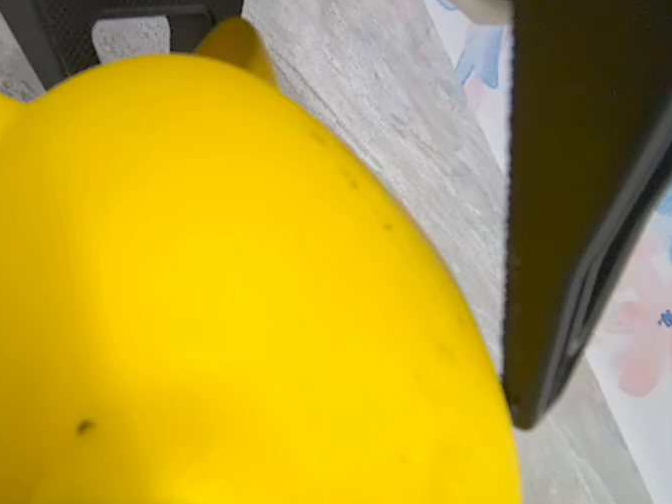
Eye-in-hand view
How far from the camera would you say pixel (182,102) is, in inches?

3.3

Depth to pixel (554,307), please. Use inches.

3.9

Need the farther of pixel (422,137) and pixel (108,417) from the camera.

pixel (422,137)

Looking at this photo, what's the depth of pixel (156,304), in inches?

2.8

Along the viewing direction, how far away is pixel (79,166), in inches?

3.0

Guess how far pixel (177,231) is from the lens. Use inches.

2.9

I'm wondering how far pixel (182,102) is from pixel (422,137). Use inches.

17.0

